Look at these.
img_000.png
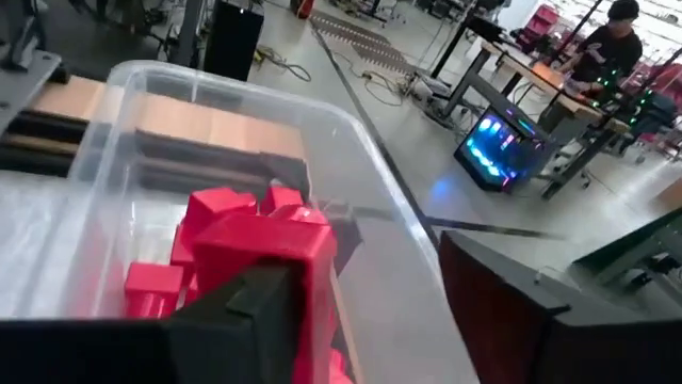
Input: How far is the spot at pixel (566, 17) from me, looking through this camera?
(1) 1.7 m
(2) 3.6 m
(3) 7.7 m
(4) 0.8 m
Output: 2
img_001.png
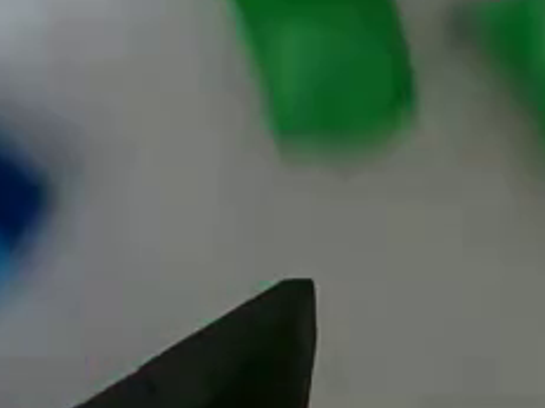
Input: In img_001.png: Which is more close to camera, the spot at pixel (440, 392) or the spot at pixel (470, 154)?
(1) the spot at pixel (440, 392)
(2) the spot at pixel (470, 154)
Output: 2
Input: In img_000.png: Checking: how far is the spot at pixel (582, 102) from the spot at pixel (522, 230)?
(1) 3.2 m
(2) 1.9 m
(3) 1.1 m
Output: 3
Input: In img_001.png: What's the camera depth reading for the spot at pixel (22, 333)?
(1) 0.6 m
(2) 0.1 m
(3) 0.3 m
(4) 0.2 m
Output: 4
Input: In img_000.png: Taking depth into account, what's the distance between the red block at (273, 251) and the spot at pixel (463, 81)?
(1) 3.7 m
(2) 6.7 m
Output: 1
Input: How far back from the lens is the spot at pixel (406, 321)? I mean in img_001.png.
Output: 0.2 m.
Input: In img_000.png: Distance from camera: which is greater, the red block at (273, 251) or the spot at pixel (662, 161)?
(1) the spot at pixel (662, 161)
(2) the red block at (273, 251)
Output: 1
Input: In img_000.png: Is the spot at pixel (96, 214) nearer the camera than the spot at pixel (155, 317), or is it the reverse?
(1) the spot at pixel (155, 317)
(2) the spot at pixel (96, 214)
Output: 2
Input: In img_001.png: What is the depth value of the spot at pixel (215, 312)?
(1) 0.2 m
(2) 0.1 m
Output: 1
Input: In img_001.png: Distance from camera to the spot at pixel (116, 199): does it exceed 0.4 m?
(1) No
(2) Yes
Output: 1
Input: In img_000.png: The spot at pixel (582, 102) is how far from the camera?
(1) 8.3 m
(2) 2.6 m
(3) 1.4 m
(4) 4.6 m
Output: 2
